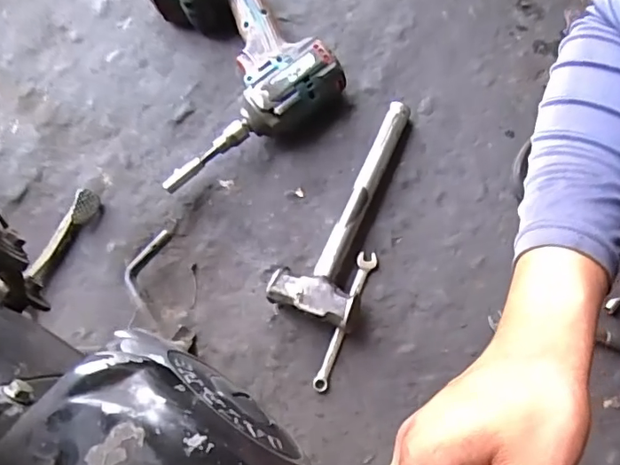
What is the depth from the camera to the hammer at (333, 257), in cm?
57.7
